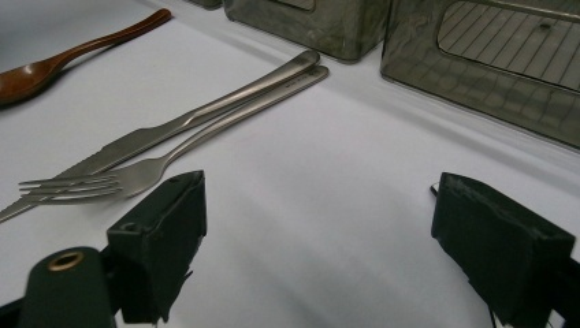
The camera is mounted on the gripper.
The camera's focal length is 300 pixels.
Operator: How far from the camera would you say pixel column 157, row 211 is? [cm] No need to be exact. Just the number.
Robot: 7
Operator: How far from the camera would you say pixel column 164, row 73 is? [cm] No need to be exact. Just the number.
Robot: 24
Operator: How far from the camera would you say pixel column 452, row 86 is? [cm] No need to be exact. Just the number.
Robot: 18
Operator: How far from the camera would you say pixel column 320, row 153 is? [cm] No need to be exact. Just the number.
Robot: 17
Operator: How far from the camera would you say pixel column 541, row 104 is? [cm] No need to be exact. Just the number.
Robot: 16
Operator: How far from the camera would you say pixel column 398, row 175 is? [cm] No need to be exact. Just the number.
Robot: 15
